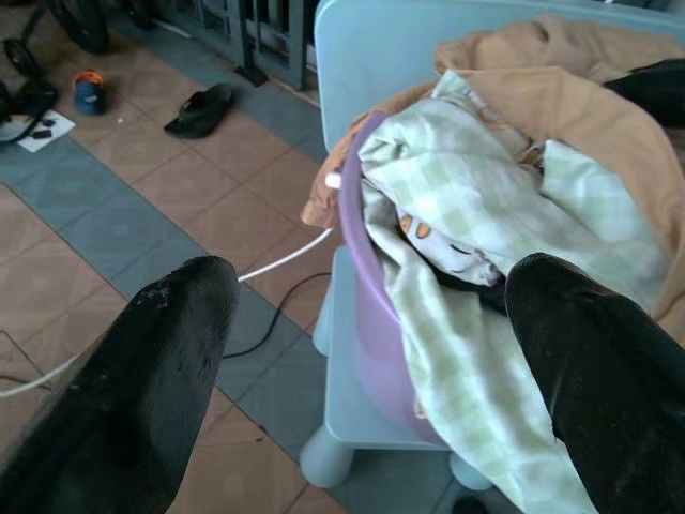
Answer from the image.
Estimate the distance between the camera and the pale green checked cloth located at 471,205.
23.9 cm
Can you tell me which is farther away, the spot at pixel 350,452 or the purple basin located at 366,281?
the spot at pixel 350,452
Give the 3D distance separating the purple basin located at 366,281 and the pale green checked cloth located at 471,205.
8.8 cm
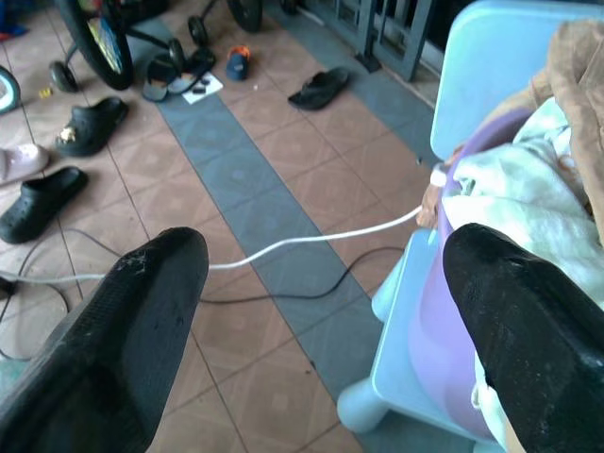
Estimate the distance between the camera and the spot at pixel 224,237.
97.1 cm
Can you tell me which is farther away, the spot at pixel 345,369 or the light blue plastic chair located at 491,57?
the spot at pixel 345,369
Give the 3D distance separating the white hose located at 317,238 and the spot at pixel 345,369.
31.8 cm
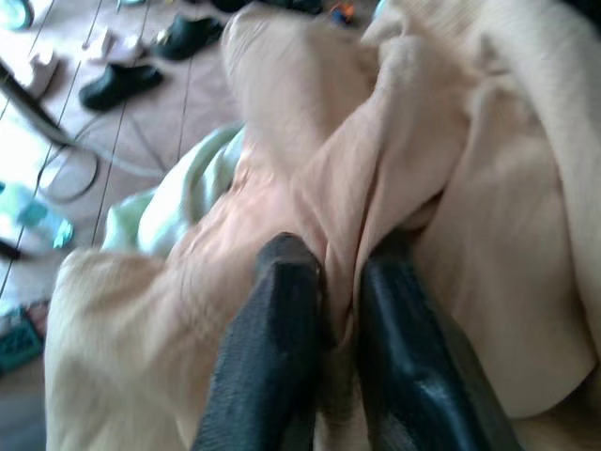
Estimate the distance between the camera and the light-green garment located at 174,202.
20.8 cm
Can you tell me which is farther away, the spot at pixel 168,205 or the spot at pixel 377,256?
the spot at pixel 168,205
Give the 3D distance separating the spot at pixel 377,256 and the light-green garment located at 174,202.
16.0 cm
